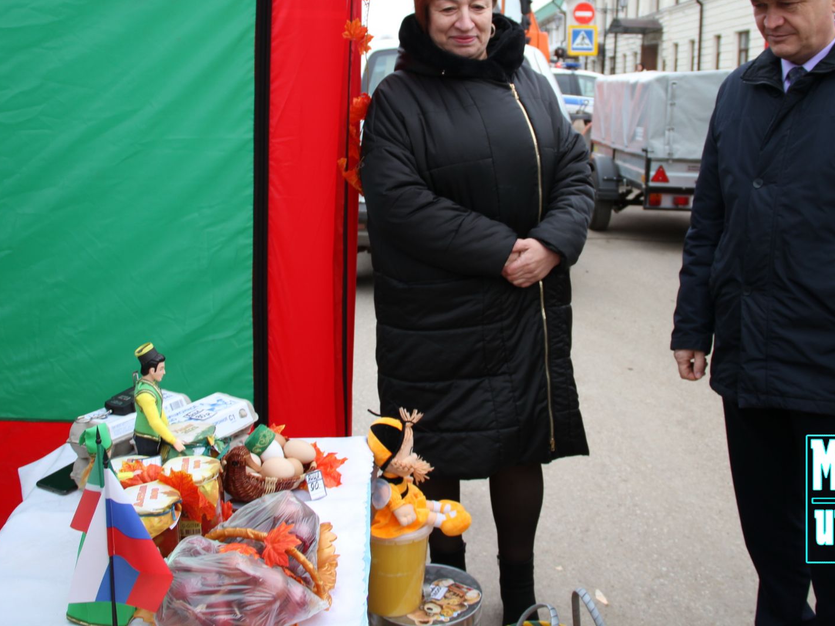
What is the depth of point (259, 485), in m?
1.703
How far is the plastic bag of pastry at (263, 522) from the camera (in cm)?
154.9
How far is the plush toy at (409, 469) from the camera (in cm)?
200.0
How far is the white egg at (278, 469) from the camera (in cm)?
177.1
